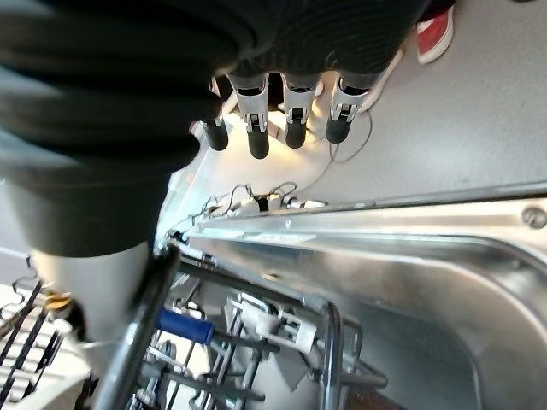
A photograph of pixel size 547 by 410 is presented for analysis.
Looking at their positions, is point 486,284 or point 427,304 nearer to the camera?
point 486,284

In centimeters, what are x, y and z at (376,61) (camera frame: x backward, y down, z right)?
(-8.2, -4.7, 3.5)

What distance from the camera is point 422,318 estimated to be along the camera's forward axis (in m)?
0.12

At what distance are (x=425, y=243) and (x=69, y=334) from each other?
12.6 cm

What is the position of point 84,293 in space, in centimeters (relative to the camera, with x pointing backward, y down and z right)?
(-8.2, 2.3, -5.4)

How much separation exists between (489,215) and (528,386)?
2.04 inches

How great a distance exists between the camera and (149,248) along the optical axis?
0.282 ft

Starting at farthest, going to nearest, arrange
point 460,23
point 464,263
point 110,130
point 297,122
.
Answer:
point 460,23, point 297,122, point 464,263, point 110,130

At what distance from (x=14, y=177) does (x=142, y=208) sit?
2.6 centimetres

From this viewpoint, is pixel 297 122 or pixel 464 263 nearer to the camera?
pixel 464 263

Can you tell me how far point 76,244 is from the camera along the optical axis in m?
0.07

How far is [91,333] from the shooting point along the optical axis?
4.12 inches

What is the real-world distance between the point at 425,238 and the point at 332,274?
0.06 metres

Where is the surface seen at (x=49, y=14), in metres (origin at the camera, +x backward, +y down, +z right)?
(-0.043, -0.033, -0.034)

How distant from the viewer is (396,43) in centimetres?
7.6

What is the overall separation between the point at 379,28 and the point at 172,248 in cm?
10.4

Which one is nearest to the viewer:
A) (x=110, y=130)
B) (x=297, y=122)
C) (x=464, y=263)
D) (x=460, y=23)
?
(x=110, y=130)

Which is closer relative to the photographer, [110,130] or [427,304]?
[110,130]

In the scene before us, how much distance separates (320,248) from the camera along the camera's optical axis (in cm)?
12.3

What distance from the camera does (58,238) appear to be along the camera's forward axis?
67 mm

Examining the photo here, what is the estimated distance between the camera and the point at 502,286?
6.9cm

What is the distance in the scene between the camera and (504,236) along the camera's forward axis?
0.07 m
